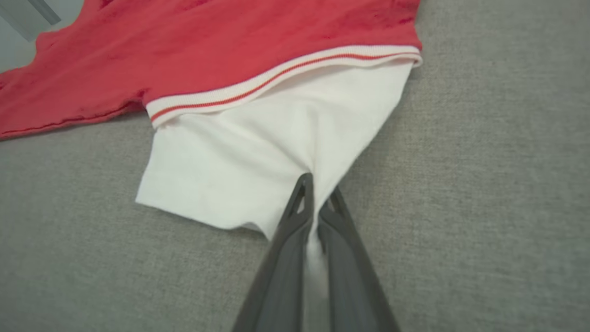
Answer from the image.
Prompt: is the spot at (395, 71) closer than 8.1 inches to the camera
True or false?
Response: True.

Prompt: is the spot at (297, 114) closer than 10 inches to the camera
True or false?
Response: True.

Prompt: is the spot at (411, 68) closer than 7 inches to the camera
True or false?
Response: True.

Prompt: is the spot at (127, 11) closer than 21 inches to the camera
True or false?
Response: True.

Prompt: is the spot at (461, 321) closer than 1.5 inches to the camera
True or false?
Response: False.

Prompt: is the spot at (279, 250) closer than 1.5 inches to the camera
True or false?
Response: False.

